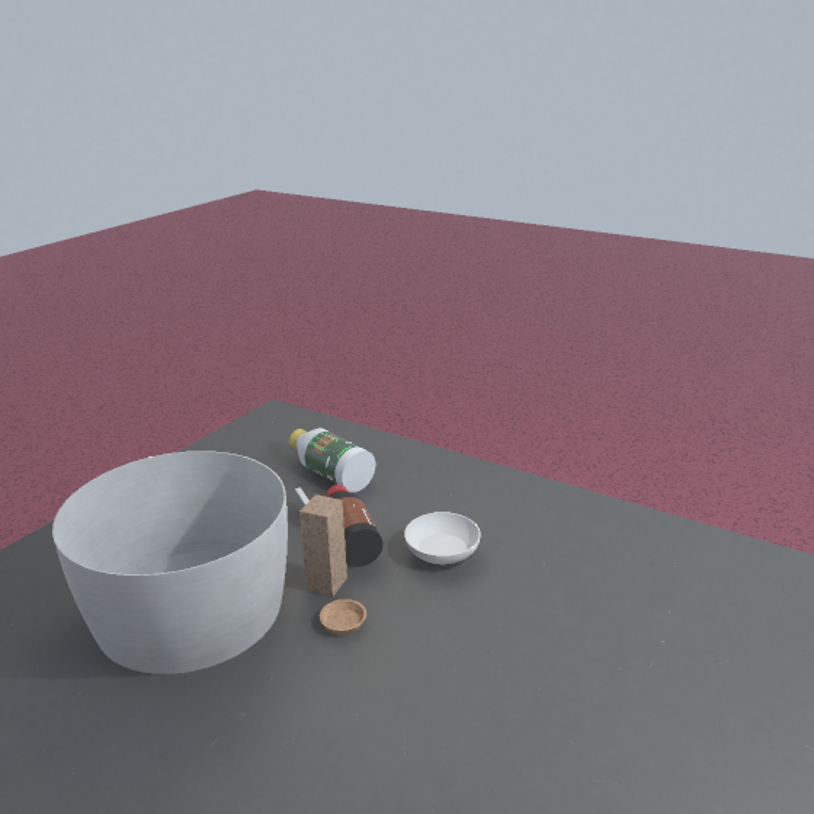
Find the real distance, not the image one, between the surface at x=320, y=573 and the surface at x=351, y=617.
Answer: 6.1 cm
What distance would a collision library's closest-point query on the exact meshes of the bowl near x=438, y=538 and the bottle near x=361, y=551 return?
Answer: 2.7 cm
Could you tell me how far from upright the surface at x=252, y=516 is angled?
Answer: 8°
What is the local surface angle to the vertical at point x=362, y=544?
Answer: 0°
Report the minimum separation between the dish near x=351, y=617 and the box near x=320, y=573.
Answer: 1.9 cm
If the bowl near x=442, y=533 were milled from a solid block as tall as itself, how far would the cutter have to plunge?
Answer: 2.2 cm
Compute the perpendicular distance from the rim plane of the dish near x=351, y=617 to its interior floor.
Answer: 0.9 cm
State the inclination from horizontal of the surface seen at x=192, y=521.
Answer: 81°
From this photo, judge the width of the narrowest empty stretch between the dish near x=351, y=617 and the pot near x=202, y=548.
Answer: 4.6 cm
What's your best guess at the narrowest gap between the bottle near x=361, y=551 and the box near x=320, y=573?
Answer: 1.0 cm
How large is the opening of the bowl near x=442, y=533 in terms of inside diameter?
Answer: 8.8 cm
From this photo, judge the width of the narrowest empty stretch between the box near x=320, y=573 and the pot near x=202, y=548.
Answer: 1.4 cm
